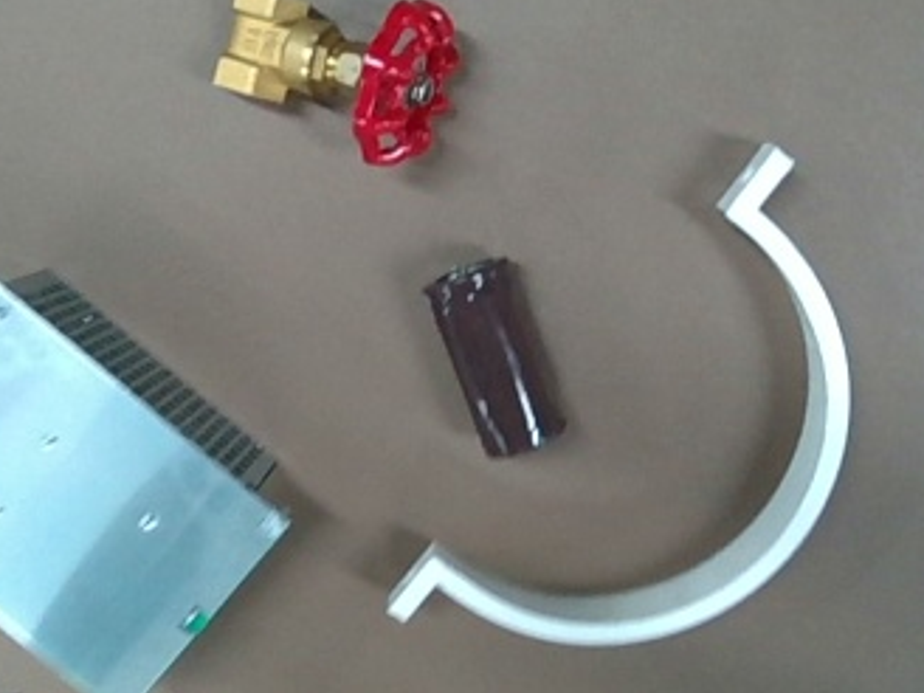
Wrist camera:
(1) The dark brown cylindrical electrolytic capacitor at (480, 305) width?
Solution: around 2.9 cm
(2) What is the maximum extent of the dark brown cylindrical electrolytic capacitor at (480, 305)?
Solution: around 6.4 cm
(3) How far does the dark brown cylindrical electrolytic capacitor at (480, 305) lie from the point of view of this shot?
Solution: around 35.6 cm
